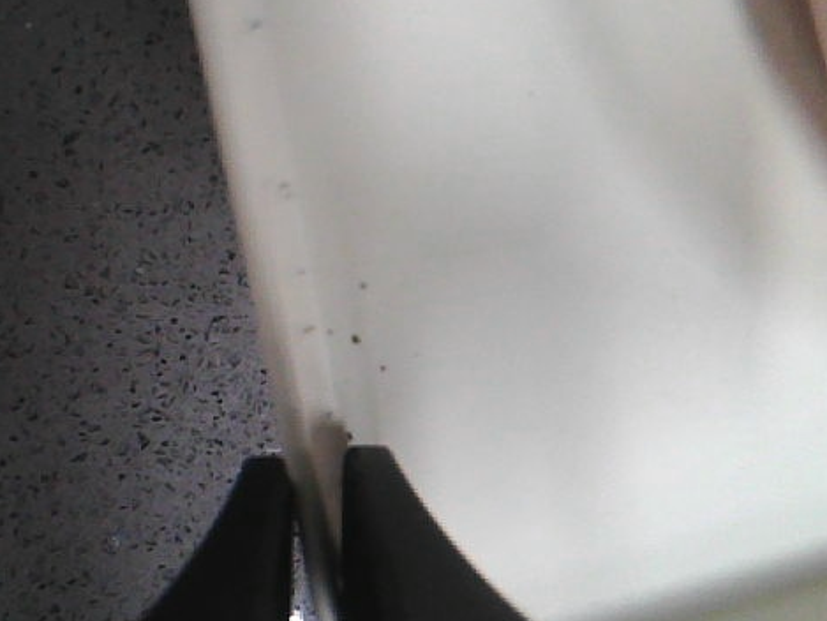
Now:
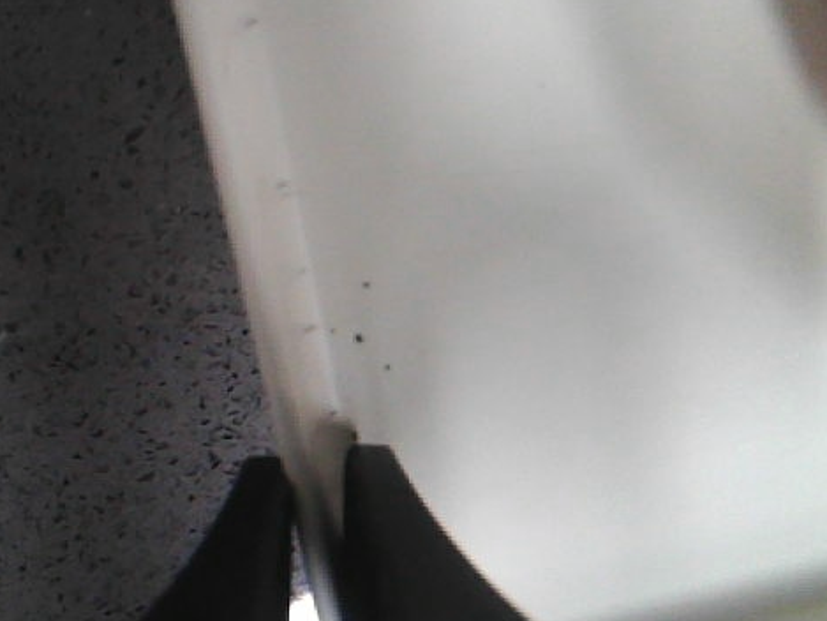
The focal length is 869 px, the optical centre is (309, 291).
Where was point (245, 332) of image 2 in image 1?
[175, 321]
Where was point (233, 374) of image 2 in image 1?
[162, 360]
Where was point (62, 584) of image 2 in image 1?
out of view
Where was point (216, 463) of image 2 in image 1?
[145, 443]
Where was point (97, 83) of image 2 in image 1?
[37, 90]
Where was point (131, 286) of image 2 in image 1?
[67, 278]
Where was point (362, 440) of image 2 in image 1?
moved
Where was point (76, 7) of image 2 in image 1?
[17, 20]
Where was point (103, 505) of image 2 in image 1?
[38, 484]
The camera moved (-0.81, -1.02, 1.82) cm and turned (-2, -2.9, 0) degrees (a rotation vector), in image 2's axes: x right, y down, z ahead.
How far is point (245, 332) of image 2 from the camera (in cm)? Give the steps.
Same point in image 1: (175, 321)
Lens distortion: small
Without the rotation = (175, 321) rotated by (2, 2.9, 0) degrees = (220, 291)
Parallax in y = 291 − 332 = -41 px
Pixels from centre = 291 − 291 = 0 px
Depth = (focal length × move down − pixels from centre × move ahead) / parallax = (869 × (-1.02) − 0 × 1.82) / (-41) = (-886.38 − 0) / (-41) = -886.38 / (-41) = 21.6 cm
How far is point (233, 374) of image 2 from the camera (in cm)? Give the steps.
Same point in image 1: (162, 360)
Lens distortion: small
Without the rotation = (162, 360) rotated by (2, 2.9, 0) degrees = (207, 329)
Parallax in y = 329 − 374 = -45 px
Pixels from centre = 329 − 291 = 38 px
Depth = (focal length × move down − pixels from centre × move ahead) / parallax = (869 × (-1.02) − 38 × 1.82) / (-45) = (-886.38 − 69.16) / (-45) = -955.54 / (-45) = 21.2 cm
